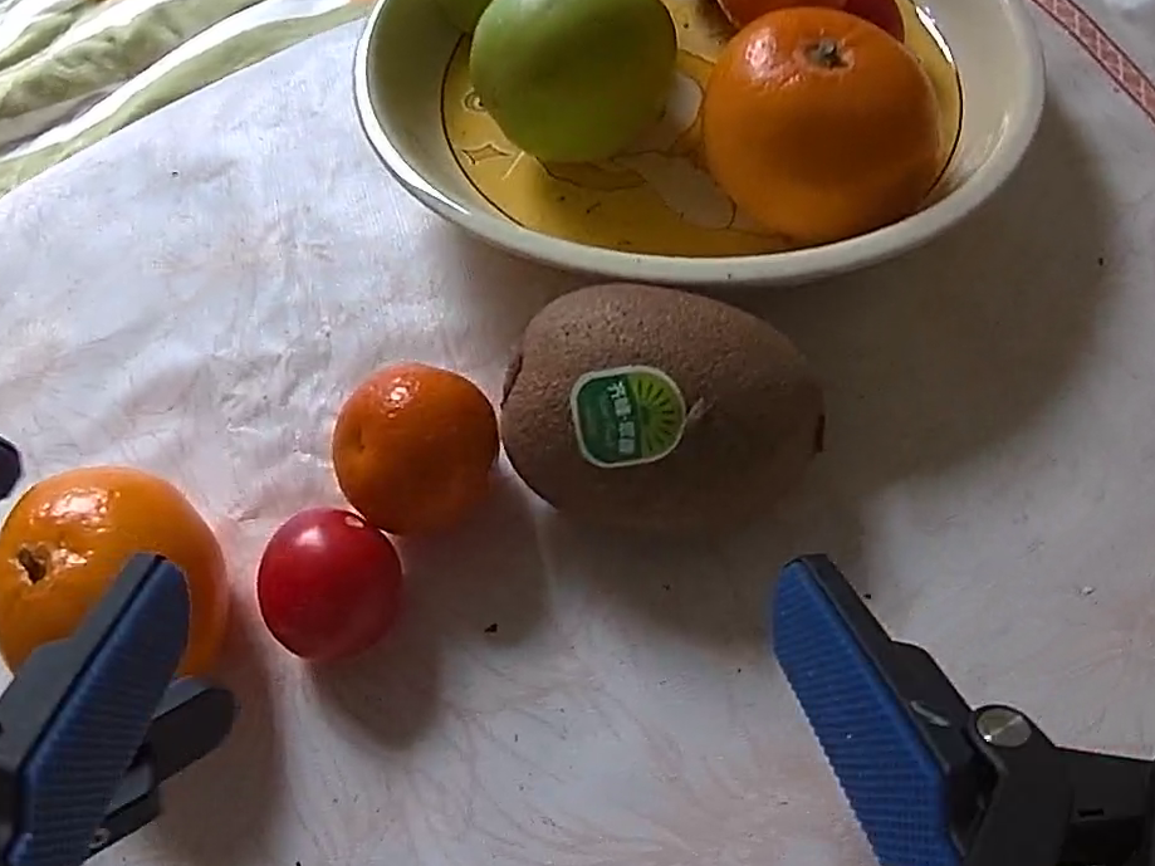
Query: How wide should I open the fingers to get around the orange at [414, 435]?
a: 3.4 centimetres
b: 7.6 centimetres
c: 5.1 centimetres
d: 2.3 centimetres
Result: a
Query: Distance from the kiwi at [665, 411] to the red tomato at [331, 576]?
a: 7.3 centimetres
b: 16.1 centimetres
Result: a
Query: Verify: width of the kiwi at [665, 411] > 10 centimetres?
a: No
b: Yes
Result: a
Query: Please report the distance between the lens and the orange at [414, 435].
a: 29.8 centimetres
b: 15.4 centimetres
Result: b
